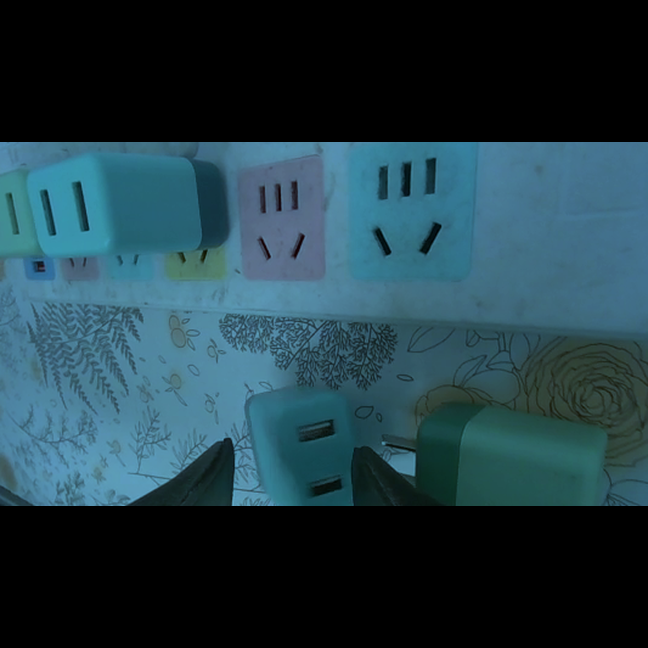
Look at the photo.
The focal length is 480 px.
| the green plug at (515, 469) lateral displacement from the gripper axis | 0.057 m right |
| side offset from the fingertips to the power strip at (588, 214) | 0.060 m right |
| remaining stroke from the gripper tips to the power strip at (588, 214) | 0.007 m |
